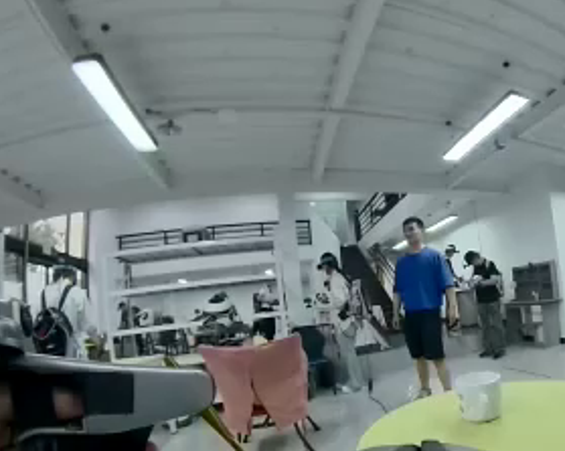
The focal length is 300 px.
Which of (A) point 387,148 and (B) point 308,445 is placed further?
(A) point 387,148

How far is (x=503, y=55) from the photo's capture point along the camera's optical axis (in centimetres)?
218.8

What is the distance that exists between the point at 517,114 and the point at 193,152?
13.080ft

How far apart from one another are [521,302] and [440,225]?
2744mm

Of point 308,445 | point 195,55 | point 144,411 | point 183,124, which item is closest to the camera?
point 144,411

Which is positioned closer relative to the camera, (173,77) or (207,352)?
(207,352)

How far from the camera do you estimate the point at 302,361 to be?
208.5 cm

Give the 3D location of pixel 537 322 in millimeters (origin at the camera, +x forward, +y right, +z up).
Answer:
(3368, 3764, -1394)

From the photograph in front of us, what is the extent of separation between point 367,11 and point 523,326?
16.468ft

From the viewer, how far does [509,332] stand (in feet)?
13.524

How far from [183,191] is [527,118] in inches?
181.55

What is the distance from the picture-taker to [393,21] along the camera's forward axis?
2164mm

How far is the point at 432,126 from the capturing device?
131.98 inches

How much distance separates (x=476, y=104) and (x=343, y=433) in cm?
367.0

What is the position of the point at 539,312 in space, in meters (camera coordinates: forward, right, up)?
(3.351, 3.761, -1.216)

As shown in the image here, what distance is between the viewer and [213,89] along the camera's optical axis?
3.069 meters

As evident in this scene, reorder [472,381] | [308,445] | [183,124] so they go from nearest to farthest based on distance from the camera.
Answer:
[472,381]
[308,445]
[183,124]

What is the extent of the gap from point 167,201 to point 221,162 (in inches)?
39.44

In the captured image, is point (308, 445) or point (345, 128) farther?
point (345, 128)

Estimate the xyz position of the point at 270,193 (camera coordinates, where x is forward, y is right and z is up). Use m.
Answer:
(4.660, -0.177, 0.459)

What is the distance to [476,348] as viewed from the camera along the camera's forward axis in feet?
13.284

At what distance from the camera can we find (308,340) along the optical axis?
3.880 meters

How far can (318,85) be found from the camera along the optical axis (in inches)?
117.70
